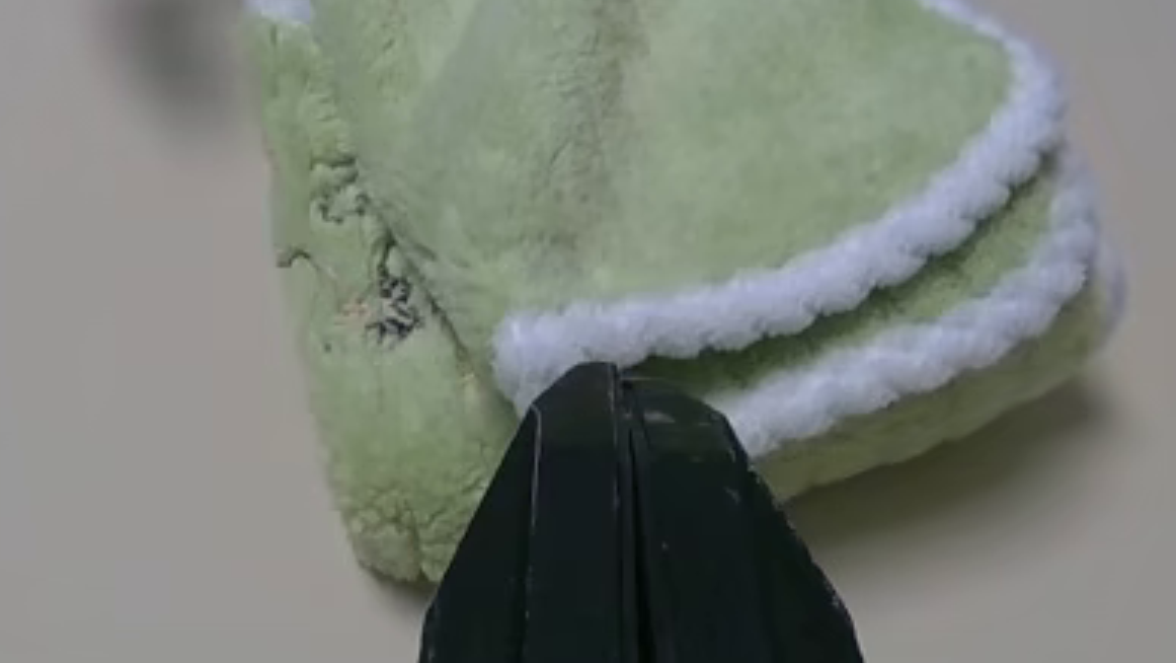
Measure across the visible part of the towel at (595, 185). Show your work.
Actual size ≈ 13.9 cm
Edges: (276, 258), (1059, 81)
Apparent size = sqrt((1059 - 276)^2 + (258 - 81)^2) = 803 px
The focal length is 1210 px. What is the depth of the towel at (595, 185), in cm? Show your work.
Distance from the camera = focal length * actual size / apparent size = 1210 * 13.9 / 803 = 20.9 cm
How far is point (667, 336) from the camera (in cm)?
17.6
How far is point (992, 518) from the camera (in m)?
0.205
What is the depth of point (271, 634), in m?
0.185
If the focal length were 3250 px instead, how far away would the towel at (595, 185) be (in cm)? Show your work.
Distance from the camera = focal length * actual size / apparent size = 3250 * 13.9 / 803 = 56.3 cm
